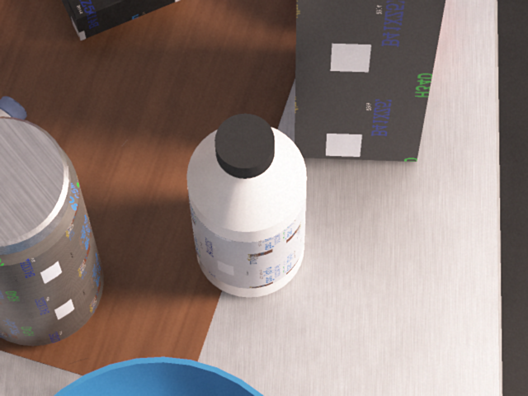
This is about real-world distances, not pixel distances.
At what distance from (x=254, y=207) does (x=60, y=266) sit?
0.337ft

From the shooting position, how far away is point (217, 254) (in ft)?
3.011

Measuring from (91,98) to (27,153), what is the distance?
186 millimetres

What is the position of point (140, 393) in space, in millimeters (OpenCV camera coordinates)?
(-67, 105, 919)

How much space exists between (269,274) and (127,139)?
13.2 centimetres

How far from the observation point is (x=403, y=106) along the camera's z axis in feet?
3.054

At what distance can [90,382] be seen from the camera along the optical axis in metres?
0.903

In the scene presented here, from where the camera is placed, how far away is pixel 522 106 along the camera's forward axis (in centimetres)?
199.6

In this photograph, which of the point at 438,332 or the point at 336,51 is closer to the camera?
the point at 336,51

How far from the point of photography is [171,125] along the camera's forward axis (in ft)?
3.314

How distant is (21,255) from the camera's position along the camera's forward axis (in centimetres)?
83.4

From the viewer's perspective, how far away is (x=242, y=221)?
0.871 m

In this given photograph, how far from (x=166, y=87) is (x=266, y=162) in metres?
0.191

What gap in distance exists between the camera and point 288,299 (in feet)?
3.176

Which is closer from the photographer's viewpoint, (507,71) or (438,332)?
(438,332)

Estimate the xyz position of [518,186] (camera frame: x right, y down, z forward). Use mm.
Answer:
(292, -13, 1956)

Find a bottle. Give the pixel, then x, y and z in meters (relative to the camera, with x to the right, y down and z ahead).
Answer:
[247,206], at (-0.008, 0.004, 0.866)

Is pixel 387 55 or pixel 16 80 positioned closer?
pixel 387 55
